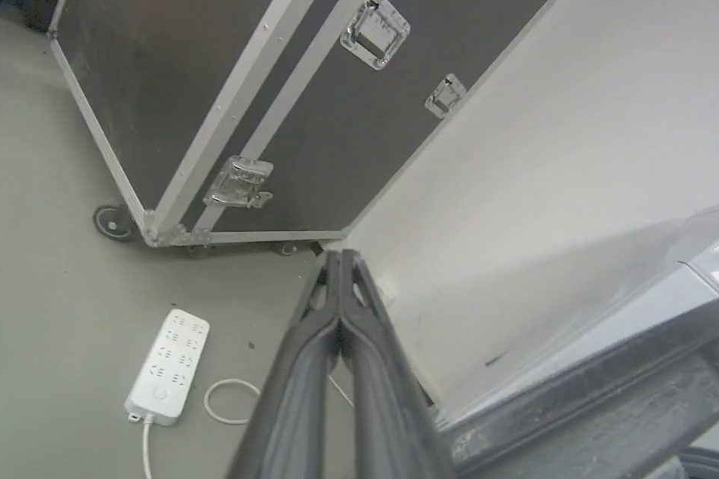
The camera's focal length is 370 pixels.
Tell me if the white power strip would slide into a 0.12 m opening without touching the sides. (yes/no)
Yes.
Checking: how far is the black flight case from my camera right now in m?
0.754 m.
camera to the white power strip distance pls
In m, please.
0.735 m.
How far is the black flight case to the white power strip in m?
0.556 m.
